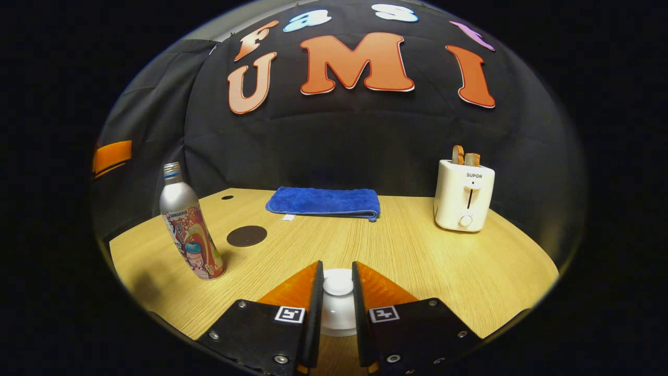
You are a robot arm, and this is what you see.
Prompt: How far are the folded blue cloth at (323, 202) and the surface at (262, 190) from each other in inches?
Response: It comes to 12.4in.

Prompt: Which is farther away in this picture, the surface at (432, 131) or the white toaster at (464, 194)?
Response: The surface at (432, 131) is farther.

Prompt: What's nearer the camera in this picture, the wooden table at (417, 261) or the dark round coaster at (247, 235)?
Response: That would be the wooden table.

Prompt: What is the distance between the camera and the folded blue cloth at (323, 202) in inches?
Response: I'd say 19.3in.

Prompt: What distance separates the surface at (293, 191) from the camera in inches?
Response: Approximately 22.3in.

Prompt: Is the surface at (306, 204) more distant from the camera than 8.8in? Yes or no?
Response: Yes.

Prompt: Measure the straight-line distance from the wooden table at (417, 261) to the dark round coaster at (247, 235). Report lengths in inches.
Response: It's about 13.8in.

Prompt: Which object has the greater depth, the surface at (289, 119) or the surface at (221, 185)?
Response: The surface at (221, 185) is the farther one.

